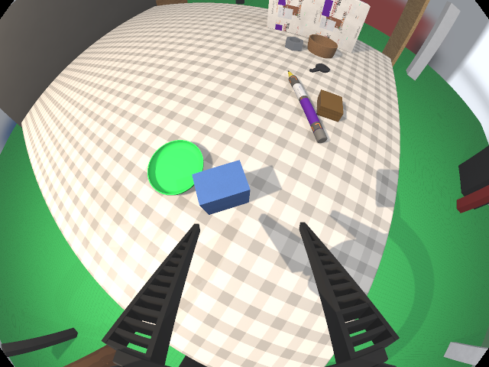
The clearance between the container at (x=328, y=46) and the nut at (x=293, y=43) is 10 millimeters.
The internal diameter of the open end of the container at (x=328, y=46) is 54 millimeters.
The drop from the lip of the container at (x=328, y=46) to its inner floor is 22 millimeters.
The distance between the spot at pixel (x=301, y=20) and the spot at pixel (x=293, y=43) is 97 millimeters.
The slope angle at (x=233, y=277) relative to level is 0°.
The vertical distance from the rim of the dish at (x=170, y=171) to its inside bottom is 7 millimeters.
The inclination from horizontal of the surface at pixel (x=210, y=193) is 0°.
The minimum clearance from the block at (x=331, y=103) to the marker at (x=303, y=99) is 6 millimeters.
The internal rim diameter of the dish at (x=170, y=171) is 59 millimeters.
